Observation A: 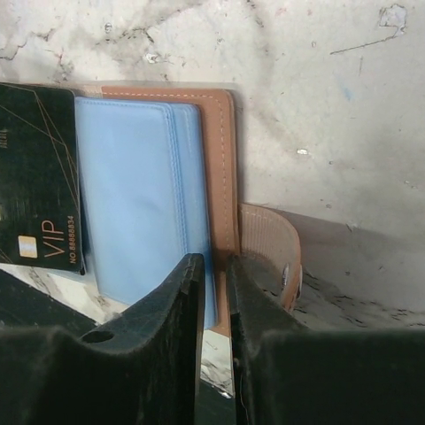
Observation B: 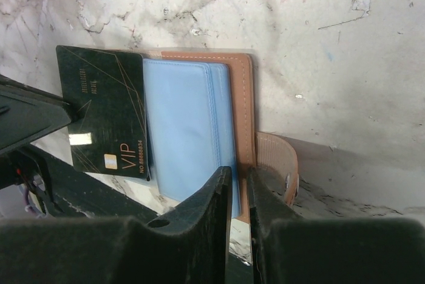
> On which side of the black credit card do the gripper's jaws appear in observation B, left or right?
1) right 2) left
1)
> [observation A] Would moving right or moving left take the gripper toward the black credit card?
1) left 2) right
1)
